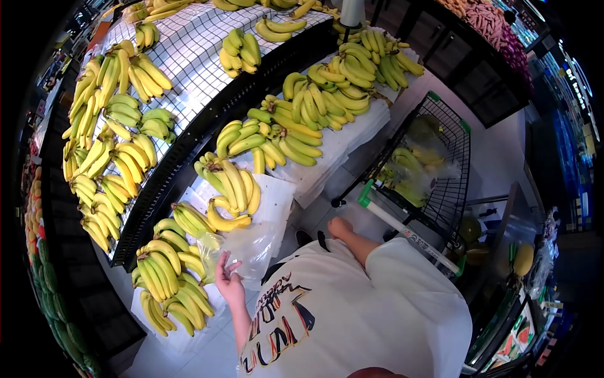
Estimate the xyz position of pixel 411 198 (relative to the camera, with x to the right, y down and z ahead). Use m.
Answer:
(0.570, 0.046, 1.027)

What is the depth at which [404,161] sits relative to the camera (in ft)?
3.309

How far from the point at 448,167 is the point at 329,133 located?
2.070 ft

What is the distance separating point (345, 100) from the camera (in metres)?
0.789

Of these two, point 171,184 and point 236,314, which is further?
point 171,184

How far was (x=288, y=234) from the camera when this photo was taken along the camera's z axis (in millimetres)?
1477

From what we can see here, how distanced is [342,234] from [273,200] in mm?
265

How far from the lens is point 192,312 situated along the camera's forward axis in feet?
1.991

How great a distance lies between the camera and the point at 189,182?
73.9 cm

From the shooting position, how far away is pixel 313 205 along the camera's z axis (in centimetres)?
151.5

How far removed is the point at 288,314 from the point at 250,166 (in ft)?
2.061

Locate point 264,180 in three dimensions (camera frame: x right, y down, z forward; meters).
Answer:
(-0.165, -0.036, 0.646)

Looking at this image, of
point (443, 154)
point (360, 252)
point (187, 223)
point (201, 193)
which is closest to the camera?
point (360, 252)

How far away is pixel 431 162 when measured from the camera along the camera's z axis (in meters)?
1.045

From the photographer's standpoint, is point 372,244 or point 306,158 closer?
point 372,244

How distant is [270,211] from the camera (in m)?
0.652

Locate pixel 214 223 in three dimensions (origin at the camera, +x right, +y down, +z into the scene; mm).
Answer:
(-392, 130, 687)

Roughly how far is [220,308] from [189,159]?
2.260 feet

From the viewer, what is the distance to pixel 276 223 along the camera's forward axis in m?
0.657

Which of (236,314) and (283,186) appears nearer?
(236,314)

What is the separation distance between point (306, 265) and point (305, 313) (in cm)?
16.8

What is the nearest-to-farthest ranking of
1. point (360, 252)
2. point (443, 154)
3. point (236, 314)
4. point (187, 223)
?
point (236, 314)
point (360, 252)
point (187, 223)
point (443, 154)

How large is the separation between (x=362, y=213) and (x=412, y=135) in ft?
2.457
